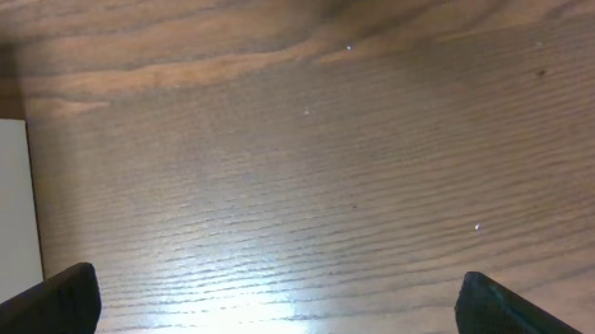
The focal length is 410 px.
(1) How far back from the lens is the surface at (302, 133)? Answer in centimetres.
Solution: 26.6 centimetres
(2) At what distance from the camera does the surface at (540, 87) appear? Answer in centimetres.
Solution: 25.9 centimetres
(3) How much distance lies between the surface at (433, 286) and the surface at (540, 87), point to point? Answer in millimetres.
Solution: 140 millimetres
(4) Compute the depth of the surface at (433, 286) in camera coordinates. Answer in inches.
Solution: 10.6 inches
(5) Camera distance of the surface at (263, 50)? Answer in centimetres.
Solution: 26.3 centimetres
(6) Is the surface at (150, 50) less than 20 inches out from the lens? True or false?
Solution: true
